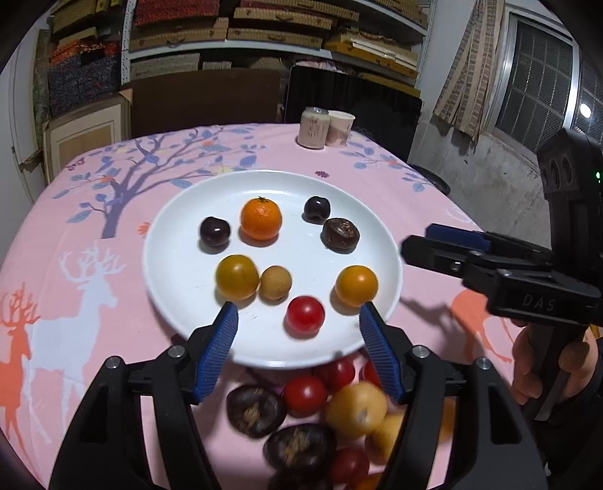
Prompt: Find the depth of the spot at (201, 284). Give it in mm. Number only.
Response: 197

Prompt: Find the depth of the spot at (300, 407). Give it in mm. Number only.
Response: 128

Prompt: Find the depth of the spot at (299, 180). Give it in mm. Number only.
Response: 313

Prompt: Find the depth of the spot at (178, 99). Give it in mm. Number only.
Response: 913

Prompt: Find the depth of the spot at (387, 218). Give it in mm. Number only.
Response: 340

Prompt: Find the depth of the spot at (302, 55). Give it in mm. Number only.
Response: 1023

